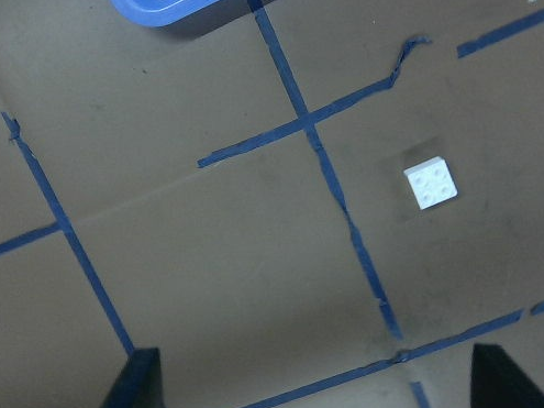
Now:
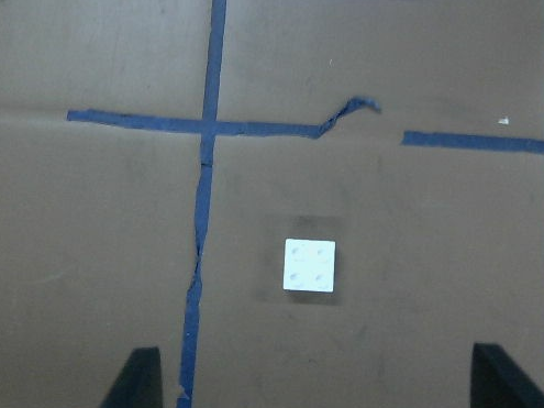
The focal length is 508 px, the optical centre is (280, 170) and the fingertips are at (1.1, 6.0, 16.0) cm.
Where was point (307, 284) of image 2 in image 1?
[438, 197]
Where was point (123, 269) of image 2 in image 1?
[299, 246]
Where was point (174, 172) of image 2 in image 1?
[298, 165]
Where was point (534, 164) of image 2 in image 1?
out of view
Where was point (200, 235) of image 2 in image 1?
[340, 199]
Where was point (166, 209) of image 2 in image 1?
[306, 193]
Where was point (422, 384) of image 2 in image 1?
[542, 219]
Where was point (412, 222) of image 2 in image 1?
[491, 113]
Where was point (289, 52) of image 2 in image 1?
[337, 31]
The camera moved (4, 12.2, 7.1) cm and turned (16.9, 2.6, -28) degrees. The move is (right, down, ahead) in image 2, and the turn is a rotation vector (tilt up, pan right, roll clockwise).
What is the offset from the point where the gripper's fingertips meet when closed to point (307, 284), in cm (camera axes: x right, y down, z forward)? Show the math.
In image 1: (438, 197)
Lens distortion: small
Corrected for the turn = (438, 197) rotated by (-16.9, -2.6, 28) degrees = (355, 420)
Shift in y = 420 - 284 = 136 px
Pixels from centre = 420 - 170 = 250 px
Depth = (focal length * move down - pixels from centre * move ahead) / shift = (508 * 12.2 - 250 * 7.1) / 136 = (6197.6 - 1775) / 136 = 4422.6 / 136 = 32.5 cm
Right of the camera = (x - centre x) * depth / focal length = (307 - 280) * 32.5 / 508 = 1.7 cm
Down from the camera = (y - centre y) * depth / focal length = (284 - 170) * 32.5 / 508 = 7.3 cm
From the fingertips = (right, down, depth) - fingertips = (1.7, 7.3, 32.5) - (1.1, 6.0, 16.0) = (0.6, 1.3, 16.5) cm
If I closed now, would that point be between the fingertips? no
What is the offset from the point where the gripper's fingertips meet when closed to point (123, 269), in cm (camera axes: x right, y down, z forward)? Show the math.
In image 1: (299, 246)
Lens distortion: small
Corrected for the turn = (299, 246) rotated by (-16.9, -2.6, 28) degrees = (197, 399)
Shift in y = 399 - 269 = 130 px
Pixels from centre = 399 - 170 = 229 px
Depth = (focal length * move down - pixels from centre * move ahead) / shift = (508 * 12.2 - 229 * 7.1) / 130 = (6197.6 - 1625.9) / 130 = 4571.7 / 130 = 35.2 cm
Right of the camera = (x - centre x) * depth / focal length = (123 - 280) * 35.2 / 508 = -10.9 cm
Down from the camera = (y - centre y) * depth / focal length = (269 - 170) * 35.2 / 508 = 6.9 cm
From the fingertips = (right, down, depth) - fingertips = (-10.9, 6.9, 35.2) - (1.1, 6.0, 16.0) = (-12.0, 0.9, 19.2) cm
If I closed now, would that point be between the fingertips? no
